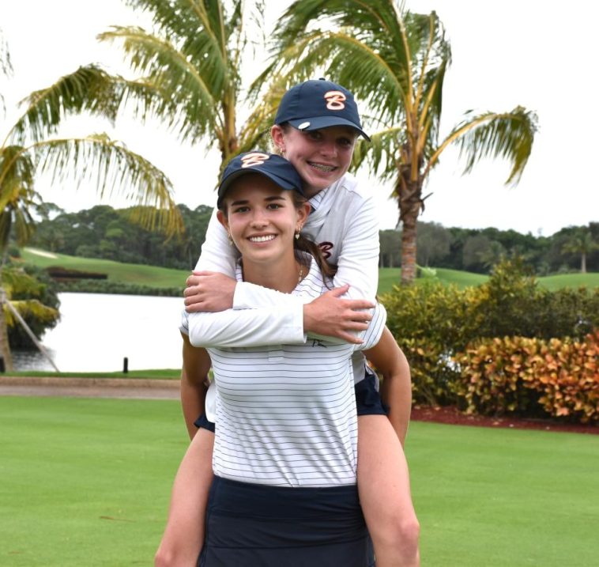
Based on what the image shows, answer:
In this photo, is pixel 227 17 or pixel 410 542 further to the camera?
pixel 227 17

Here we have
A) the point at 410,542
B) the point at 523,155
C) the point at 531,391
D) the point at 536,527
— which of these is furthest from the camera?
the point at 523,155

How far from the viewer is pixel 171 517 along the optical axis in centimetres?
315

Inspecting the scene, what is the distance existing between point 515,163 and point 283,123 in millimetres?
16860

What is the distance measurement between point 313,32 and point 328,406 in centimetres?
1623

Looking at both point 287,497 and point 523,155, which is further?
point 523,155

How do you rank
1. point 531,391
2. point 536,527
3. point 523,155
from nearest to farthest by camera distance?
point 536,527
point 531,391
point 523,155

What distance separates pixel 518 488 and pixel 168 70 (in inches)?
508

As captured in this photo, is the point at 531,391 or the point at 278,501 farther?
the point at 531,391

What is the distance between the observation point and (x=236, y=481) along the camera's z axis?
120 inches

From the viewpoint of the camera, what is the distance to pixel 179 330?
3.42 metres

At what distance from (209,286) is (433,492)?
4.89m

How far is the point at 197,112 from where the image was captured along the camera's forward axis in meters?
19.2

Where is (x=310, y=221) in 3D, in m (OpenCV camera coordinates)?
(0.04, -0.21, 3.44)

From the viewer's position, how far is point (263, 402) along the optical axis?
299 cm

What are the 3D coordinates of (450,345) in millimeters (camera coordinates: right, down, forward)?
(2145, 874, 14594)

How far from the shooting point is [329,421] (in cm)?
302

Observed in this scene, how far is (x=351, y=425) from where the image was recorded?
122 inches

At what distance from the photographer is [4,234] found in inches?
1017

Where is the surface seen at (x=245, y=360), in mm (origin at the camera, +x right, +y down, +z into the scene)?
(-161, 228, 3064)

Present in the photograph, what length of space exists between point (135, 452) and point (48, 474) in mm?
1530

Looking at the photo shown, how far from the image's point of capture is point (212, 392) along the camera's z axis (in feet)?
11.1

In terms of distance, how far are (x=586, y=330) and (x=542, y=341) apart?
0.97 meters
